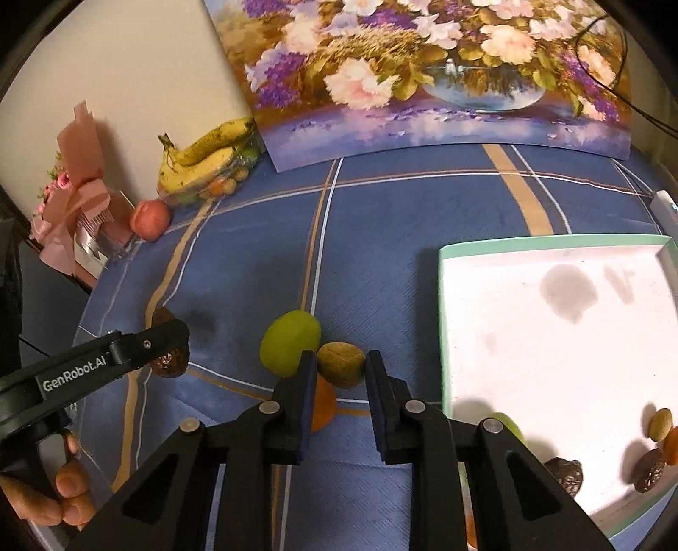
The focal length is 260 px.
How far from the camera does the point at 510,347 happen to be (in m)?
0.144

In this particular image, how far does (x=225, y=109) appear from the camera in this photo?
33.1 centimetres

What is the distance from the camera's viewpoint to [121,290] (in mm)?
357

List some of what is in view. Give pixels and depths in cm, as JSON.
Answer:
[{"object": "small olive-brown round fruit", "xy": [341, 365], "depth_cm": 12.2}, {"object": "orange fruit", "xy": [324, 407], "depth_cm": 14.9}, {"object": "green grape", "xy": [290, 341], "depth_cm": 16.8}]

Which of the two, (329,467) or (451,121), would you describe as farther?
(451,121)

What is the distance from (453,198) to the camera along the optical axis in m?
0.220

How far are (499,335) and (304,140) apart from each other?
0.319m

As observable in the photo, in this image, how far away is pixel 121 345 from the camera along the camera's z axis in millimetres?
94

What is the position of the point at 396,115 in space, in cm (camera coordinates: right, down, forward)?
(7.2, -21.4, 25.9)

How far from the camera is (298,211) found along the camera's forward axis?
0.280 m

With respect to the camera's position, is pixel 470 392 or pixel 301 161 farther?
pixel 301 161

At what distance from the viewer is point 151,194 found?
0.486m

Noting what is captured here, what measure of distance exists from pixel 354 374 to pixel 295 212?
21.2cm

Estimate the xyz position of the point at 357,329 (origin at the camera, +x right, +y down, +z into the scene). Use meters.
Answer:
(0.014, 0.028, 0.190)

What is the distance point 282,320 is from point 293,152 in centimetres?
25.6

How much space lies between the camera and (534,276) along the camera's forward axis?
159 millimetres

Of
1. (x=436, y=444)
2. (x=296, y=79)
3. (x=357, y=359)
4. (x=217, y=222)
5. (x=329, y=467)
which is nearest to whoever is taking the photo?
(x=436, y=444)

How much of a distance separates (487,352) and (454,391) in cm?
3.4
